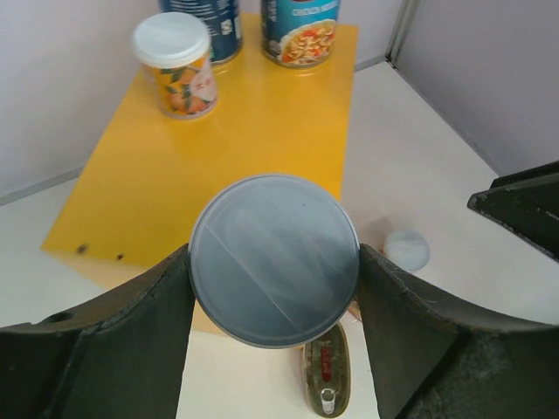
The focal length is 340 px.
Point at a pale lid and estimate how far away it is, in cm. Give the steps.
Pixel: (171, 39)
Edges: (132, 40), (210, 40)
Span in pixels = 210 - 132 = 78 px
Actual span ~ 6.6 cm
Distance from the camera = focal length * actual span / span in pixels = 340 * 6.6 / 78 = 28.8 cm
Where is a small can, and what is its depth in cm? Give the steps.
Pixel: (298, 26)
Edges: (263, 34), (334, 34)
Span in pixels = 334 - 263 = 71 px
Actual span ~ 7.5 cm
Distance from the camera = focal length * actual span / span in pixels = 340 * 7.5 / 71 = 35.9 cm
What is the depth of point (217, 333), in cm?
56.4
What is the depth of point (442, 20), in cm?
76.2
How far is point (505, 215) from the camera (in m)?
0.245
